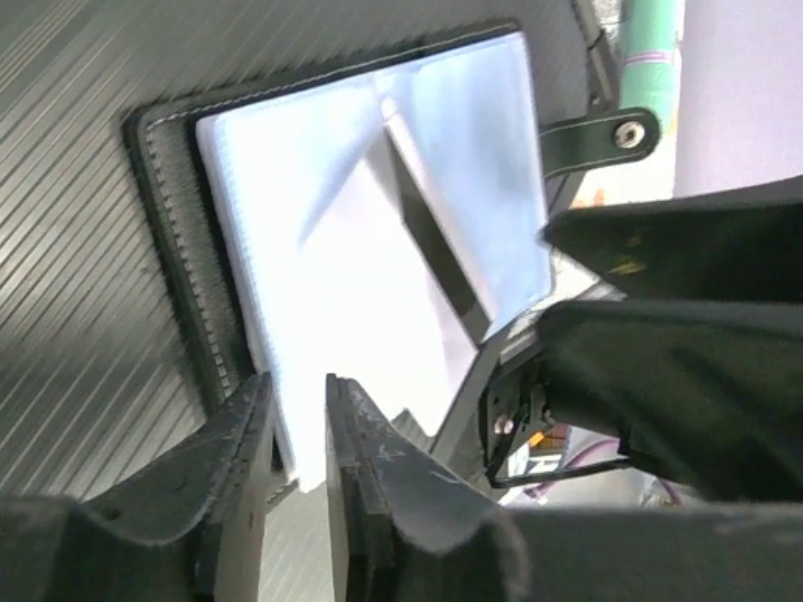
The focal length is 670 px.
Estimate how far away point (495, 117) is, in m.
0.219
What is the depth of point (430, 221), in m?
0.199
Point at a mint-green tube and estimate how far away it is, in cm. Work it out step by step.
Location: (649, 78)
Edge pixels: (625, 27), (678, 29)
Apparent span = √((678 − 625)² + (29 − 27)²) = 53 px
Real span ≈ 4.2 cm
Distance from the camera = focal length × real span / apparent span = 670 × 4.2 / 53 = 53.1 cm
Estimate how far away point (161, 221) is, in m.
0.146
